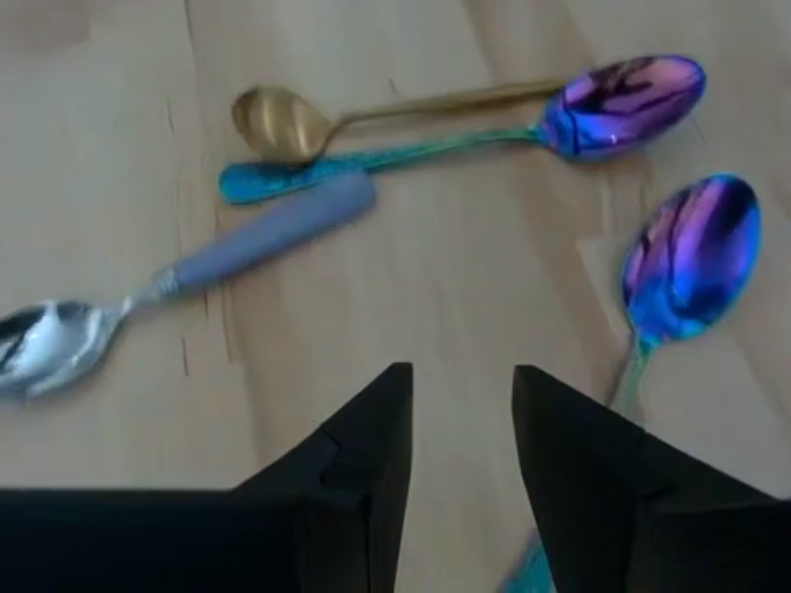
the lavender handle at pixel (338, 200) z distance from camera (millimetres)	219
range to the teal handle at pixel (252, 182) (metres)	0.224
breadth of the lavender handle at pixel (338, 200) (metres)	0.017
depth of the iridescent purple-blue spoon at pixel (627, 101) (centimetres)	21.3
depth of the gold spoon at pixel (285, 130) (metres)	0.220
